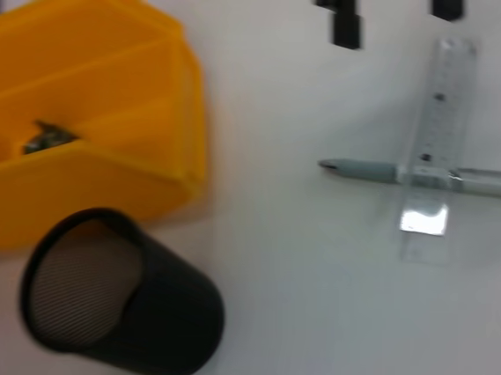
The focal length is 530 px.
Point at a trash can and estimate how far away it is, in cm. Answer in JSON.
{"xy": [112, 168], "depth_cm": 33.5}
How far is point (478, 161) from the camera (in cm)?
34.2
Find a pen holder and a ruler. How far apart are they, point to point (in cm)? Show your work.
Pen holder: at (156, 327), depth: about 29.7 cm
Ruler: at (441, 106), depth: about 36.3 cm
Difference across the image: about 22.5 cm
Depth difference = 36.3 - 29.7 = 6.6 cm
Total distance = sqrt(difference across the image^2 + depth difference^2) = sqrt(22.5^2 + 6.6^2) = 23.4 cm
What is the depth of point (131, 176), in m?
0.34
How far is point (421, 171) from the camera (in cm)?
34.1
